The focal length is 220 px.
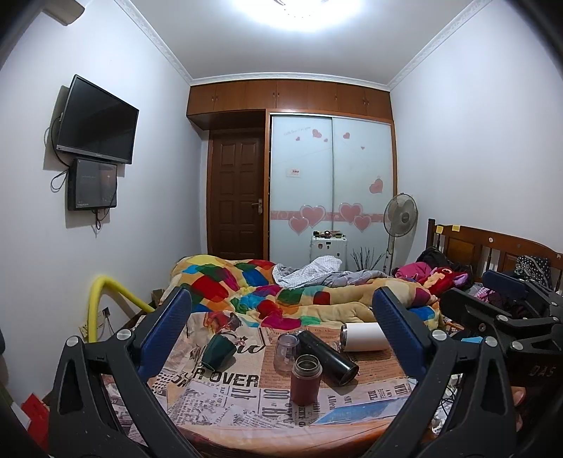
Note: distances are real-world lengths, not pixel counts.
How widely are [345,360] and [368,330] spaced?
0.404 feet

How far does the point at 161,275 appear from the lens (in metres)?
1.918

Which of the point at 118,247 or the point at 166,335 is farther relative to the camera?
the point at 118,247

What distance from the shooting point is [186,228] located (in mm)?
2599

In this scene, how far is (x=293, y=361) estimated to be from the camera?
0.466 meters

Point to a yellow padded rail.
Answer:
(93, 304)

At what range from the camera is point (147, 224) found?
169.3 centimetres

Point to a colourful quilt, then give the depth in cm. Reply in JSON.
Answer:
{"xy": [281, 292], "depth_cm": 108.4}

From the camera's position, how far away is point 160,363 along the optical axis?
2.80 inches

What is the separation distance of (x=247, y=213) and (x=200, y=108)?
1.596m

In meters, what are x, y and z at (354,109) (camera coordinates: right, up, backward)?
(0.882, 1.432, -2.255)

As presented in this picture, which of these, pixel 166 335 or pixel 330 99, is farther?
pixel 330 99

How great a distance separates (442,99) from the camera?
1216 millimetres

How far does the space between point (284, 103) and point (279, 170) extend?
83.7cm

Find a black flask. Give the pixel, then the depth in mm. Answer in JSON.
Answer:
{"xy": [327, 356], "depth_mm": 446}

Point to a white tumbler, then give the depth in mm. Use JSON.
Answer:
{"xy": [364, 336], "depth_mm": 494}

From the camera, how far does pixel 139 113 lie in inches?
52.93

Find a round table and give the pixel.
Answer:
(246, 415)

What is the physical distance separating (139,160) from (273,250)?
1.707 m

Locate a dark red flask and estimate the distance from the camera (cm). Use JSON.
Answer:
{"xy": [305, 380], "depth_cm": 32.8}

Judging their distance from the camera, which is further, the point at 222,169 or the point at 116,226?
the point at 222,169

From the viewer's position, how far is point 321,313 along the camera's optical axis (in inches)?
35.12

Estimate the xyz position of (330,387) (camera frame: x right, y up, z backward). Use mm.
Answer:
(113, -376, -399)
